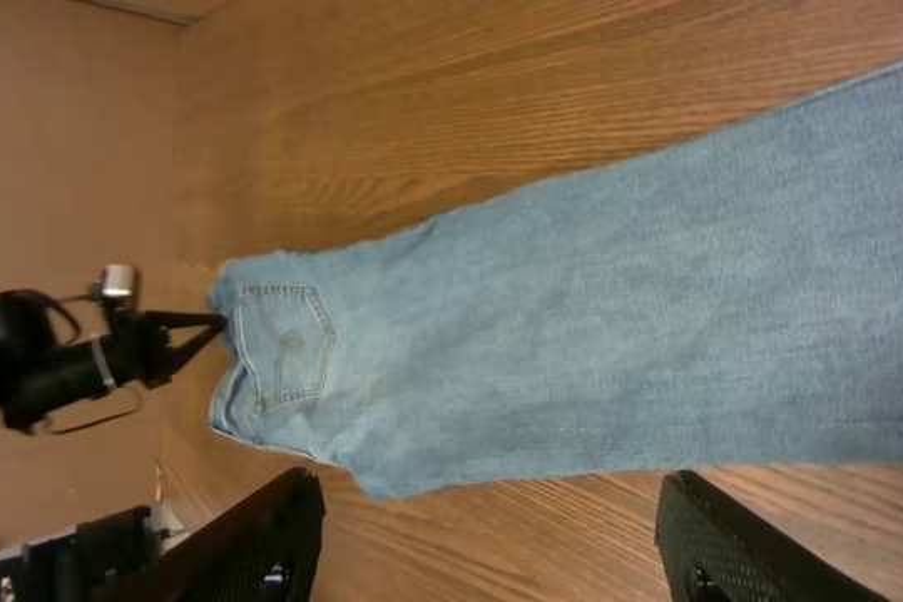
L/R offset from the fingertips to the jeans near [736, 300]: Right: 0.131 meters.
tool tip to the jeans along axis: 0.190 meters.
